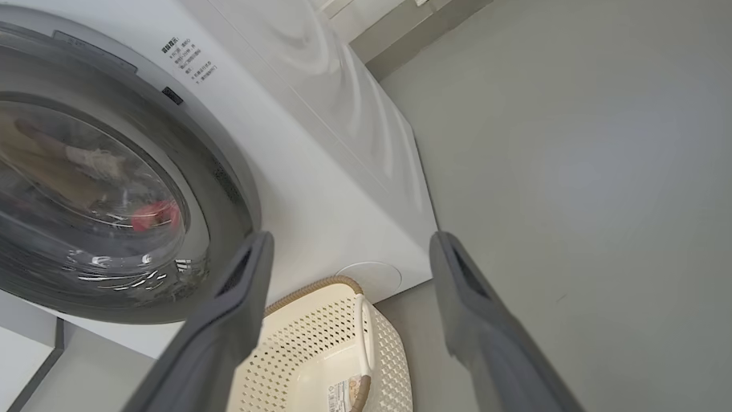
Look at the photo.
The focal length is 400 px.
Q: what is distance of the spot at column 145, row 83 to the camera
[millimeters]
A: 340 millimeters
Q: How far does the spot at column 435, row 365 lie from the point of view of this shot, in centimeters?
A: 56.4 centimeters
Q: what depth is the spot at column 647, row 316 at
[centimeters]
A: 44.4 centimeters
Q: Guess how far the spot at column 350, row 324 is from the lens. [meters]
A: 0.649 meters
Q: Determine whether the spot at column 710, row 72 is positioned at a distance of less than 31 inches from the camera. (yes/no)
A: Yes
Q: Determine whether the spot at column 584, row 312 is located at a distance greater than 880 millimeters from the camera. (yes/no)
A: No
